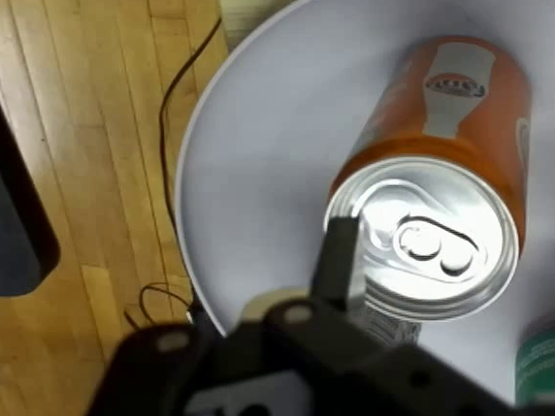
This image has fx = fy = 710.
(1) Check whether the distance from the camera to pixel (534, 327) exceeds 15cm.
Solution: yes
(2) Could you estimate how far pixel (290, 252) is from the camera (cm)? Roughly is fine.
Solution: approx. 34cm
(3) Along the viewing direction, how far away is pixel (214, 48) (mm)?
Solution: approx. 1208mm
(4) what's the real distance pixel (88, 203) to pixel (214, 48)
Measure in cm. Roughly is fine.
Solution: approx. 48cm
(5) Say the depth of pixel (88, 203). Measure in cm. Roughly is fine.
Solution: approx. 152cm
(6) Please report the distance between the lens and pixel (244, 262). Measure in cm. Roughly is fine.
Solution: approx. 35cm
